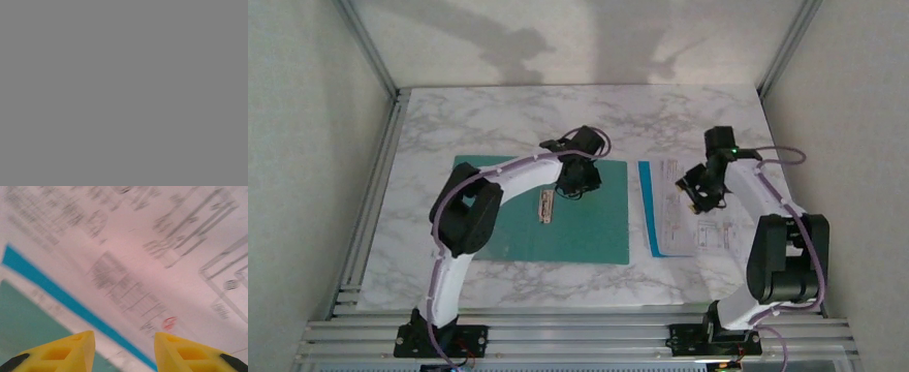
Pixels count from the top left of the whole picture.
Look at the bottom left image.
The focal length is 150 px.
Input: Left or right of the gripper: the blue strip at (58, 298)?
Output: left
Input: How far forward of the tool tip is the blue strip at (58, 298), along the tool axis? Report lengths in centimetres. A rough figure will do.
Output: 10 cm
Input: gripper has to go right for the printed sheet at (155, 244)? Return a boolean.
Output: true
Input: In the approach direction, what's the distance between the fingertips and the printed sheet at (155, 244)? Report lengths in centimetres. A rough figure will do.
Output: 6 cm
